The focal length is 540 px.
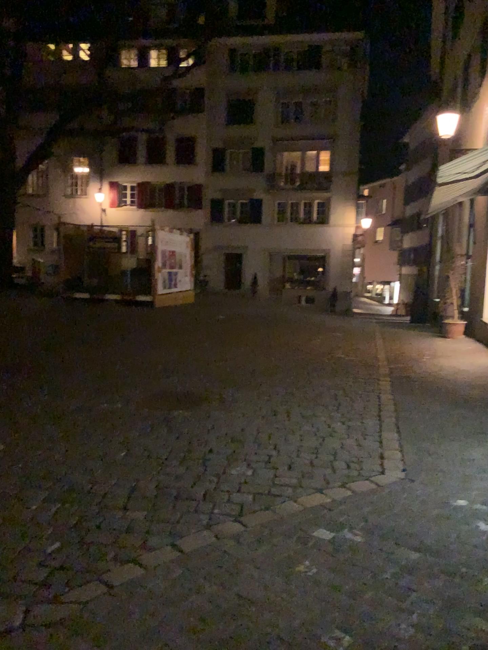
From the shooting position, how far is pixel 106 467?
146 inches

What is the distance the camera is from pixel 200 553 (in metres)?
2.66

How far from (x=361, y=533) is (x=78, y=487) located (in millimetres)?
1739

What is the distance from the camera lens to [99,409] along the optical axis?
498 centimetres

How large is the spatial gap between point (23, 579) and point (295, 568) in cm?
124

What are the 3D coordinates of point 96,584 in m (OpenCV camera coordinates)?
(-0.66, 1.19, 2.42)

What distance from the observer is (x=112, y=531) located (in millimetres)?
2879

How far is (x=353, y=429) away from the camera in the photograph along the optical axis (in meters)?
4.55

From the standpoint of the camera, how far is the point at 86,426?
449cm

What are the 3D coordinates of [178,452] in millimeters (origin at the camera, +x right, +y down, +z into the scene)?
(-484, 999, 4016)

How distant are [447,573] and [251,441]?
1.99m

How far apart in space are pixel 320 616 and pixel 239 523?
0.83m

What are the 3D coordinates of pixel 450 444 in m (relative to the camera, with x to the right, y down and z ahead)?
(1.59, 0.98, 4.16)

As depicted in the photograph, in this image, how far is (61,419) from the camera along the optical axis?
4656 mm

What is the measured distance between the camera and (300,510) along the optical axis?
312cm

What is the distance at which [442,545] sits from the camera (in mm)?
2717
